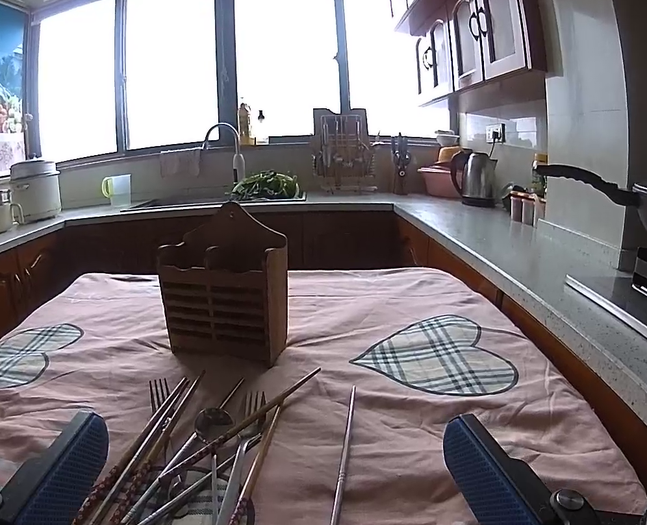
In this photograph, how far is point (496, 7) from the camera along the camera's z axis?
1.009 meters

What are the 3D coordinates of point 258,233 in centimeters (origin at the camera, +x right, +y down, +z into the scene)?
(-7.9, -3.6, 48.7)

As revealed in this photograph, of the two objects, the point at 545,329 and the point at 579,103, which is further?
the point at 579,103

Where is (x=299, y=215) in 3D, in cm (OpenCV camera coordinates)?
(-9.3, -18.6, 156.1)

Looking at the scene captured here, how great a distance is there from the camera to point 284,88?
214.9 centimetres

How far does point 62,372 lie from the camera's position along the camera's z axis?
39.9cm

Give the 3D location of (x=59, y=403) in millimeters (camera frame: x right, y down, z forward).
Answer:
(-281, 148, 341)

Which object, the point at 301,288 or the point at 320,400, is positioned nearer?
the point at 320,400

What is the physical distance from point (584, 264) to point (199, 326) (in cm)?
74.6

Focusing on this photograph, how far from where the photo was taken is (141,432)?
0.314m

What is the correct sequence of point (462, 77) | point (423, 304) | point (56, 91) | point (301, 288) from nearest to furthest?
point (423, 304), point (301, 288), point (462, 77), point (56, 91)

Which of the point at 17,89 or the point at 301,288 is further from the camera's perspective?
the point at 17,89

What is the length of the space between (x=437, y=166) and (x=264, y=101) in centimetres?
103.5

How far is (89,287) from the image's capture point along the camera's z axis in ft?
2.361

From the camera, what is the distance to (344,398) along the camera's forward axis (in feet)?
1.291

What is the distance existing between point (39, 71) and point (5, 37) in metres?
0.399

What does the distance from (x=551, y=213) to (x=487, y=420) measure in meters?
0.832

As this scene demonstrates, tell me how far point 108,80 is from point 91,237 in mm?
1216

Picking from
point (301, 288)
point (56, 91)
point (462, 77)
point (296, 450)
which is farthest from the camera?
point (56, 91)

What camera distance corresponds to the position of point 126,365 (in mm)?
436

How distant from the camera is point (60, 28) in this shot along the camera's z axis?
1.918m

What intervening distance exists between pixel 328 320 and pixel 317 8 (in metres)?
2.166

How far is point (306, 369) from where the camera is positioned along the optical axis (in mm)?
451
